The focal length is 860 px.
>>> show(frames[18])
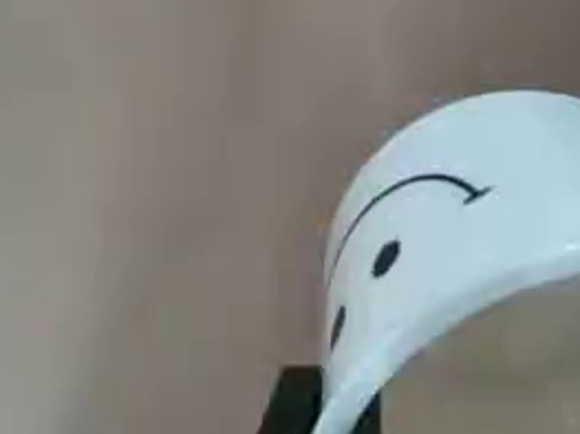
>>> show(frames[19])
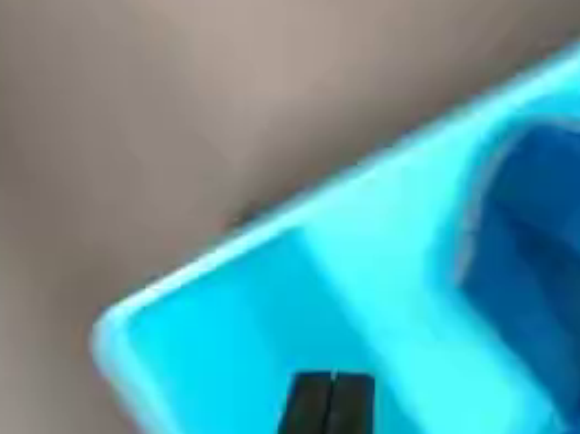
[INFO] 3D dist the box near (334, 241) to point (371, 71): 7.4cm.
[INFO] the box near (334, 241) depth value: 36.6cm.
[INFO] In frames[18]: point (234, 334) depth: 35.7cm.
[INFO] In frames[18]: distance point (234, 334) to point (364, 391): 23.6cm.
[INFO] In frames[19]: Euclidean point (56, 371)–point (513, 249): 21.0cm.
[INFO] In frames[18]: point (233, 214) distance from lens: 36.4cm.
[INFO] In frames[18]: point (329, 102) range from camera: 37.7cm.
